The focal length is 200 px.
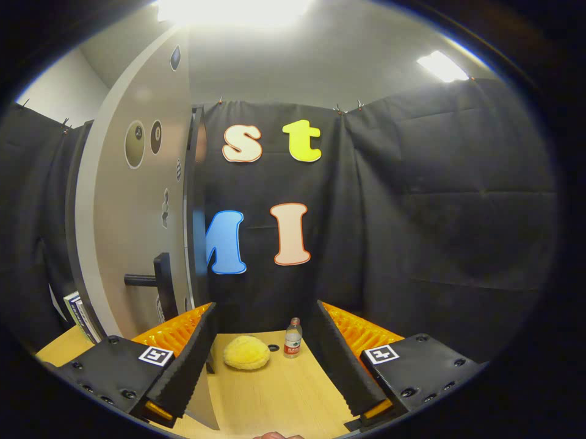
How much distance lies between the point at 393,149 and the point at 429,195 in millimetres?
293

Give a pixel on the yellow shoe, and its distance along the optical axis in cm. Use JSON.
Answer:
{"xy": [246, 352], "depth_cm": 54.0}

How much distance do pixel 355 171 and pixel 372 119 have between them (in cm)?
34.8

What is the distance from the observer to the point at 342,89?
110.6 cm

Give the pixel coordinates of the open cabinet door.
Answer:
[136,200]

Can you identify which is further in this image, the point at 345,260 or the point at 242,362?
the point at 345,260

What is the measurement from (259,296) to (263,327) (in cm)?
21.0

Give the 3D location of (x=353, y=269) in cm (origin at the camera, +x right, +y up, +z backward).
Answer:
(31.3, -28.3, -95.5)

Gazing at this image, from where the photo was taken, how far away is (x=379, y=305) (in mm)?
830

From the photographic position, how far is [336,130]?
101.7 cm

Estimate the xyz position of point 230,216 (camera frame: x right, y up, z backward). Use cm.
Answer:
(-28.0, 1.6, -86.7)

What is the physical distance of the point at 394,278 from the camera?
0.806 meters

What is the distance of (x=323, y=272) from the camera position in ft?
3.095

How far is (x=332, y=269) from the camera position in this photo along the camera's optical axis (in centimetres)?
94.5

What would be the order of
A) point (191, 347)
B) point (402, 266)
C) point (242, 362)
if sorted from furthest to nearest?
point (402, 266), point (242, 362), point (191, 347)

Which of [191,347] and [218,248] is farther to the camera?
[218,248]

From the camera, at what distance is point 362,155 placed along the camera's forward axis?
98.0cm

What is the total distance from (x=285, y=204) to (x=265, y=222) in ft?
0.442

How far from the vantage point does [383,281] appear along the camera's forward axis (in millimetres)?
841
